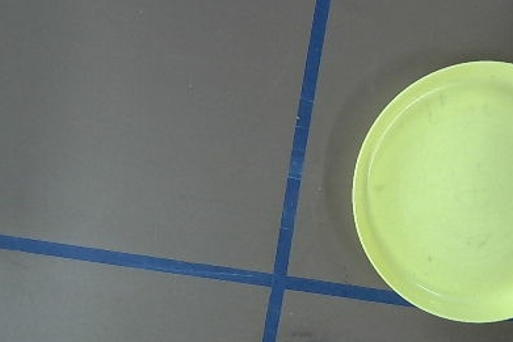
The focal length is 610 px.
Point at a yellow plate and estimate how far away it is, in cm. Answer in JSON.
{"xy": [480, 190], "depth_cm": 43.9}
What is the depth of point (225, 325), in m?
0.442
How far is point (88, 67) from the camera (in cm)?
42.2
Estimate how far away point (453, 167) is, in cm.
43.6
